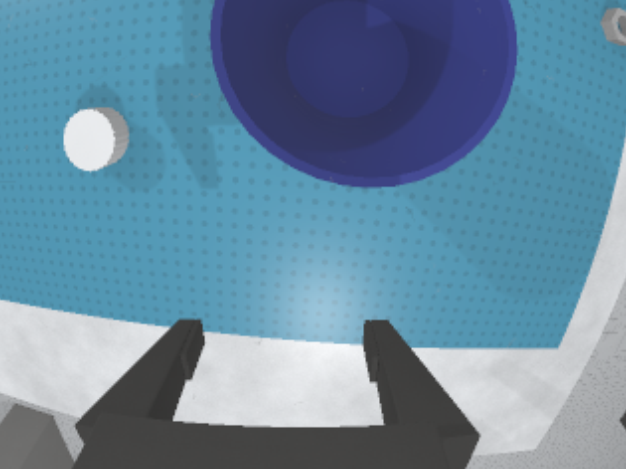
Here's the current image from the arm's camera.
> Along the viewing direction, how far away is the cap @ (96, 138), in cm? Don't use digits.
Sixteen centimetres
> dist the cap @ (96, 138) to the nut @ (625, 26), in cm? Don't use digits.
Twenty-nine centimetres
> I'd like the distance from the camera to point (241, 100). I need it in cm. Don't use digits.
Ten centimetres
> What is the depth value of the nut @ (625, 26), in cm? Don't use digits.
Fifteen centimetres
